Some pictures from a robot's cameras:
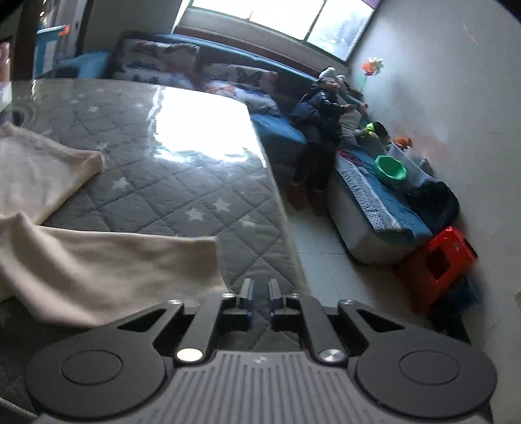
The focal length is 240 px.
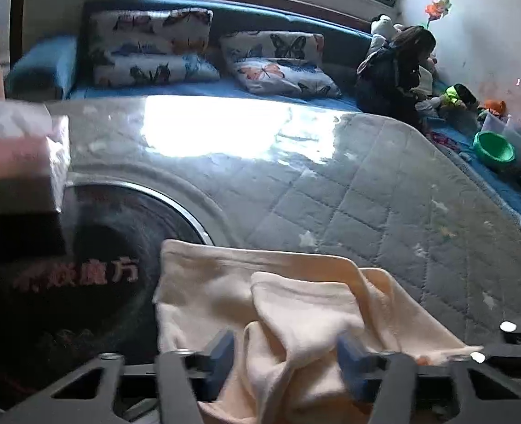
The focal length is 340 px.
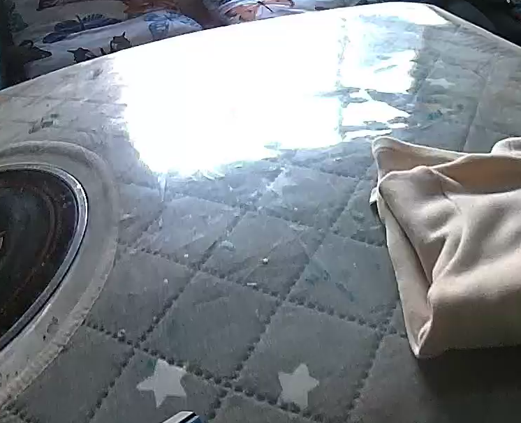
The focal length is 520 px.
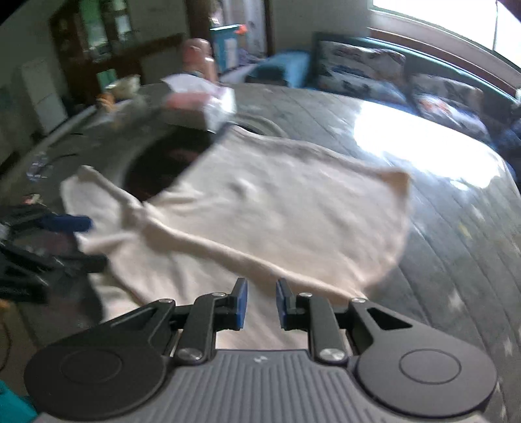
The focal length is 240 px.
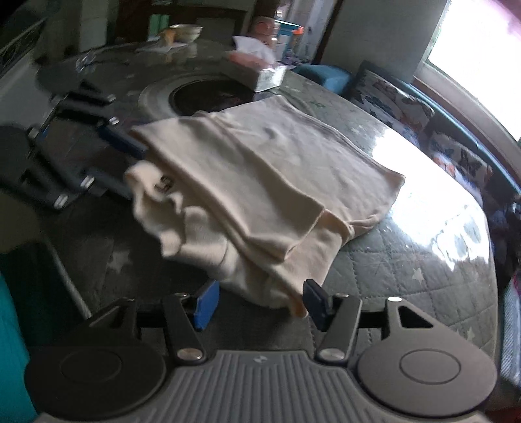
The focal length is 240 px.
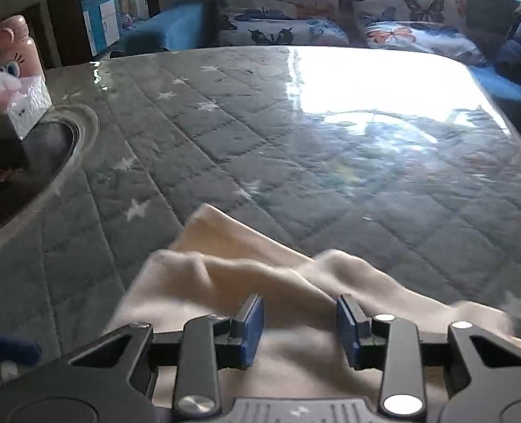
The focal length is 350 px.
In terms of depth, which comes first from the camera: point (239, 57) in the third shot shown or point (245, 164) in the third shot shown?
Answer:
point (245, 164) in the third shot shown
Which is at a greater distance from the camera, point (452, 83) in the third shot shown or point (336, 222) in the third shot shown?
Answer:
point (452, 83) in the third shot shown
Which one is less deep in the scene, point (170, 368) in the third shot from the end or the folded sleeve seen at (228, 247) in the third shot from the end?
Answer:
point (170, 368) in the third shot from the end
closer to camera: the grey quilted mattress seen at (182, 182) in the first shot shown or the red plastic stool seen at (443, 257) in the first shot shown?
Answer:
grey quilted mattress
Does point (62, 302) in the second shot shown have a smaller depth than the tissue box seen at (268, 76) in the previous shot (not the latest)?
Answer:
yes
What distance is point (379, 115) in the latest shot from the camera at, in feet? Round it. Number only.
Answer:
1
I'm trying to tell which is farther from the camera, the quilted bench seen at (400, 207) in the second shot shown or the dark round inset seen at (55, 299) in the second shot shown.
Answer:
quilted bench
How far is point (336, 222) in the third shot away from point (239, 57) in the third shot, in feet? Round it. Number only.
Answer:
1
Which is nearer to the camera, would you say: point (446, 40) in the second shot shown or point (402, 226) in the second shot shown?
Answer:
point (402, 226) in the second shot shown
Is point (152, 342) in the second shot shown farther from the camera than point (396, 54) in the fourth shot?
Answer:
no
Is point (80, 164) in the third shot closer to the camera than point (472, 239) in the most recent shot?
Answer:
no
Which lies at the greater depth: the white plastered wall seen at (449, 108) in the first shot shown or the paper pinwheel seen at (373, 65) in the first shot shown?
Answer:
paper pinwheel
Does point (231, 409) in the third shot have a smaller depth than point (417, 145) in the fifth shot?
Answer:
yes
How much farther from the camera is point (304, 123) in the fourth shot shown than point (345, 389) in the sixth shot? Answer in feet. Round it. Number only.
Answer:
1
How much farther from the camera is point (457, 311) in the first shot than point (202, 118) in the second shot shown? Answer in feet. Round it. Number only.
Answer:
2
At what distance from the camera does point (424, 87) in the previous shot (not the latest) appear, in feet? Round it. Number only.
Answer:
5
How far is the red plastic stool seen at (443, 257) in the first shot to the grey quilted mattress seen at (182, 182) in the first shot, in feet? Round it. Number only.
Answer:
5
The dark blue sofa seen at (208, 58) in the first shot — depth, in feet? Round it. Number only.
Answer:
5
